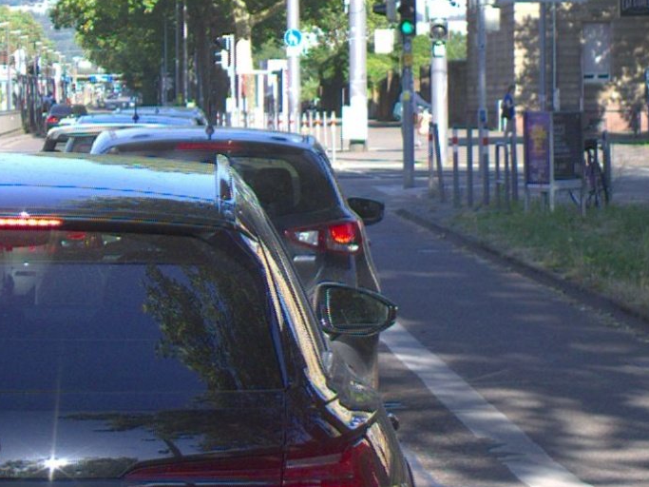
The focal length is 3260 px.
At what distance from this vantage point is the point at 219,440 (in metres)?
5.97

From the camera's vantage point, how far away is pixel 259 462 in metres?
5.97

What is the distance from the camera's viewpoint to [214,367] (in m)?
6.01

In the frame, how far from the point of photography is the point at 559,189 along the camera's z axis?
37144mm

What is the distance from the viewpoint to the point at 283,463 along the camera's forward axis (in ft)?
19.6

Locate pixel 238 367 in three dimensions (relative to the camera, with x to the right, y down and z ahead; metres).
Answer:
(-0.16, 0.23, 6.03)

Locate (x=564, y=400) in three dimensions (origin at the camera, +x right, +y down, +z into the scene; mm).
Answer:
(1302, 848, 17838)

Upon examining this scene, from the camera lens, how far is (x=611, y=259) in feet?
95.7

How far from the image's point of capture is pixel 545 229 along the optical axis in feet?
111

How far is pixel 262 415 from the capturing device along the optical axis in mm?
6019

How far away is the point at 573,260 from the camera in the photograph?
97.0ft

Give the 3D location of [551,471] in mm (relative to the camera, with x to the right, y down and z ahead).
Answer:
(999, 998, 14507)
